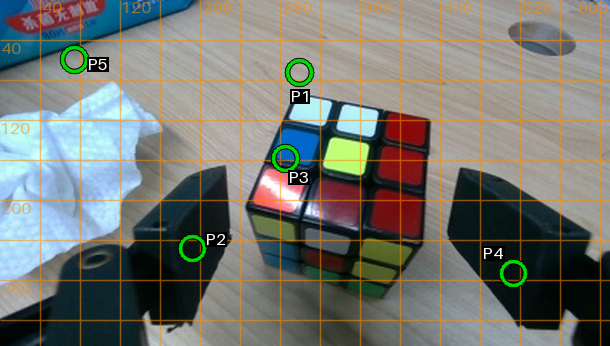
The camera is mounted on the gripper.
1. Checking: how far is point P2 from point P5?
9.5 in
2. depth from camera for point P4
2.9 in
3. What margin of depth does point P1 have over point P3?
5.4 in
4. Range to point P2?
2.9 in
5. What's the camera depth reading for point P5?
9.3 in
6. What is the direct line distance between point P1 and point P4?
7.4 in
